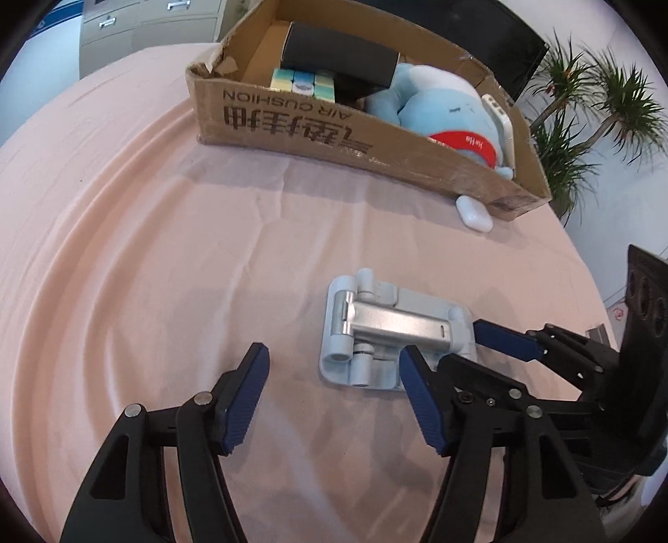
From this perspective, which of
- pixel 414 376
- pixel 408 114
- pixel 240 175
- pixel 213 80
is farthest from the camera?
pixel 408 114

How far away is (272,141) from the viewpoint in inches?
7.53

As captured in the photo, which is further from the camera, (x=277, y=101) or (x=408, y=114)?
(x=408, y=114)

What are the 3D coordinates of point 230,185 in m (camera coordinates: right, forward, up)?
(-0.076, 0.173, 0.067)

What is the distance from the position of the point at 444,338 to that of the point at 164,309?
154mm

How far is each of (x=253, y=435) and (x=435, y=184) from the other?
0.25m

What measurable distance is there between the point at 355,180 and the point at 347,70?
102 mm

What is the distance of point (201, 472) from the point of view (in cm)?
4.0

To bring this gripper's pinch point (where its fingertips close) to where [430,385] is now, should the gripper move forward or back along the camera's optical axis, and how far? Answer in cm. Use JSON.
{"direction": "back", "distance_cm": 5.1}

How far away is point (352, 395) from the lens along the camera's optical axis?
12.2 cm

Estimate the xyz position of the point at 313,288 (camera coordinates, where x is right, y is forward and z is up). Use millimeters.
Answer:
(-11, 149, -8)

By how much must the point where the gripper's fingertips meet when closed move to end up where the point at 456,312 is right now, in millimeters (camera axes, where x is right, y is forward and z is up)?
(80, 17, 11)

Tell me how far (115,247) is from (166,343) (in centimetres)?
7.7

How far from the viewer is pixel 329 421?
0.366 ft

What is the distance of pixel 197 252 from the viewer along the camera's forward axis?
0.452 feet

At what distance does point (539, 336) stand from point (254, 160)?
0.26 meters

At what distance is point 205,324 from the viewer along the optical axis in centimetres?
11.8

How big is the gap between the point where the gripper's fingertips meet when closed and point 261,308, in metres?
0.04

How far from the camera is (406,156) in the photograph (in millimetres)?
196

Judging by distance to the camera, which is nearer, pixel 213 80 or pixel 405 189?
pixel 213 80

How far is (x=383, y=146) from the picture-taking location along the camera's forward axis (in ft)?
0.61

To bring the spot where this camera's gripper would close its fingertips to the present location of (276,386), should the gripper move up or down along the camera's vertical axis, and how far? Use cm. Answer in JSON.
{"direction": "down", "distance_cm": 2.0}

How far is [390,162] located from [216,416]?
0.22 meters

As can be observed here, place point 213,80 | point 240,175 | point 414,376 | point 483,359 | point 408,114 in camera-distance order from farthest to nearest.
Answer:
point 408,114
point 240,175
point 483,359
point 213,80
point 414,376

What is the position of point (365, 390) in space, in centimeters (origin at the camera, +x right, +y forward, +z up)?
(1.8, 12.6, -6.2)

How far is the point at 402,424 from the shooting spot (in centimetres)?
12.0

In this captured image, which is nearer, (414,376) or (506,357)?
(414,376)
